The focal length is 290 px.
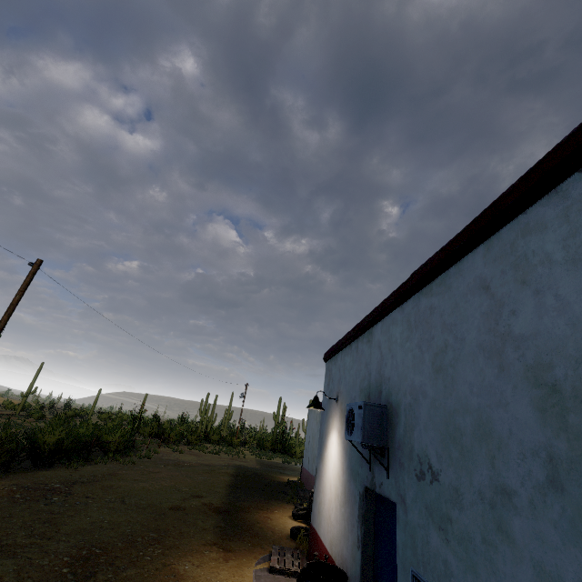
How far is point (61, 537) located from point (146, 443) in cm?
2157

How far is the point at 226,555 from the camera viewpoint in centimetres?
667

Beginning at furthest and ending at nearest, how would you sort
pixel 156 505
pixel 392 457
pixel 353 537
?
pixel 156 505
pixel 353 537
pixel 392 457

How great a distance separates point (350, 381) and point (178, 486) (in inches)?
403

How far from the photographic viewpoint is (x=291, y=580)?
6.02 meters

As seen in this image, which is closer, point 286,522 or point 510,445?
point 510,445

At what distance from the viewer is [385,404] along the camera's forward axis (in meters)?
4.43

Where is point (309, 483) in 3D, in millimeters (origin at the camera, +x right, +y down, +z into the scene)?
(951, 9811, 14844)

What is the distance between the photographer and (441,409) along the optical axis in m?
3.08

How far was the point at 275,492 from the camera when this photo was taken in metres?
13.7

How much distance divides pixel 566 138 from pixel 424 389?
269 centimetres

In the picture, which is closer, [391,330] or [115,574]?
[391,330]

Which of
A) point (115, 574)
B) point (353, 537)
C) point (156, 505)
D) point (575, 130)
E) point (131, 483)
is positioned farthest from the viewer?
point (131, 483)

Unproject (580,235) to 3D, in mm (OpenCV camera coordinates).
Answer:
(1966, -374, 1976)

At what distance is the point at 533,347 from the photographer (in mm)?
2166

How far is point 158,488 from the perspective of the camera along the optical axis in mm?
11164

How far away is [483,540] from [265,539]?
25.0 feet

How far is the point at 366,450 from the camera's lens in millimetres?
4766

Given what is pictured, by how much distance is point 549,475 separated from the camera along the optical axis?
1.88m

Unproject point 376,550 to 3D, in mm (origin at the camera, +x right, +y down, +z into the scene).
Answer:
(1235, 3733, 4184)

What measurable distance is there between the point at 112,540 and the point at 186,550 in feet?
5.35

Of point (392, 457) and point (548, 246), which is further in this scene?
point (392, 457)

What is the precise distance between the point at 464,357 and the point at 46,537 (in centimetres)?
888
